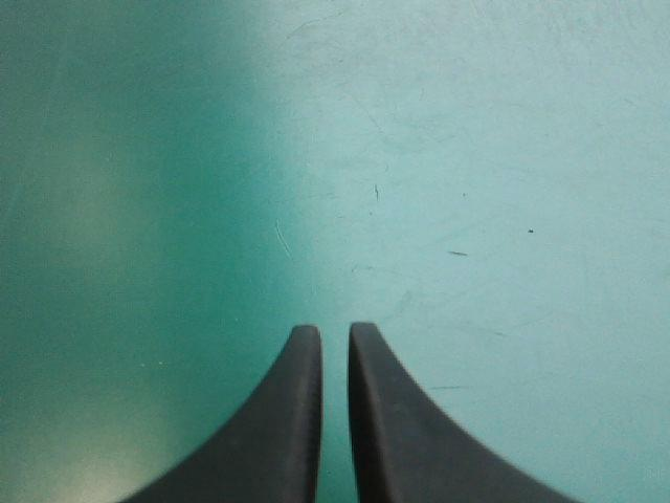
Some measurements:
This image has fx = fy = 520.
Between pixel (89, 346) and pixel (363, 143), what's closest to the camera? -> pixel (89, 346)
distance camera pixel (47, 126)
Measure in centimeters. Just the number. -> 28.2
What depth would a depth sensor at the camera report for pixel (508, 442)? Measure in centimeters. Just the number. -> 20.7
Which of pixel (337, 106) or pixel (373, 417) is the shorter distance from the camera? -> pixel (373, 417)
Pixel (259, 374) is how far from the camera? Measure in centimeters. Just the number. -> 22.2
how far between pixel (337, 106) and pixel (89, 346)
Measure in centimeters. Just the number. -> 17.0
